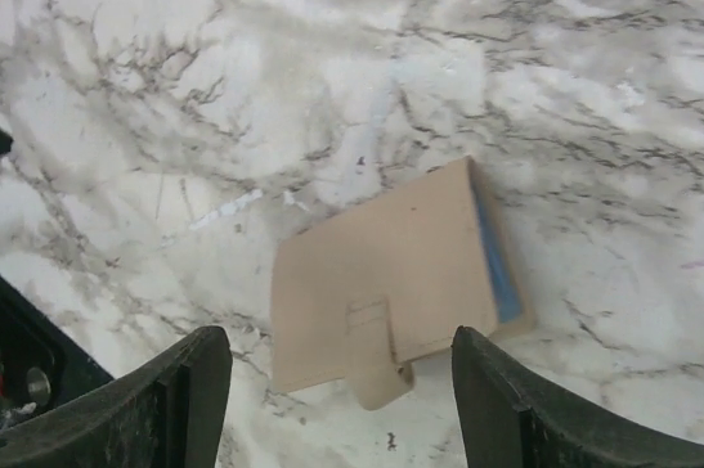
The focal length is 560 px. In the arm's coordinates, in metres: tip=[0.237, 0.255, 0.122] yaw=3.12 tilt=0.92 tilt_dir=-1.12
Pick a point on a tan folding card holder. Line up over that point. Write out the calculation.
Tan folding card holder: at (398, 271)
Where the gripper would land: (434, 306)
Error right in the image: about -0.019 m
Error up in the image: about 0.011 m
Image right, in the arm's axes = (cos(yaw), sin(yaw)) = (cos(3.12), sin(3.12)) = (-1.000, 0.022)
Image up, in the arm's axes = (-sin(yaw), cos(yaw)) = (-0.022, -1.000)
Move = error right * image right + error up * image up = -0.019 * (-1.000, 0.022) + 0.011 * (-0.022, -1.000) = (0.019, -0.011) m
Target = tip + move = (0.237, 0.255) + (0.019, -0.011) = (0.256, 0.244) m
Length of the move = sqrt(0.019^2 + (-0.011)^2) = 0.022 m
Lined up before moving (within 0.02 m)? 0.022 >= 0.02, so no
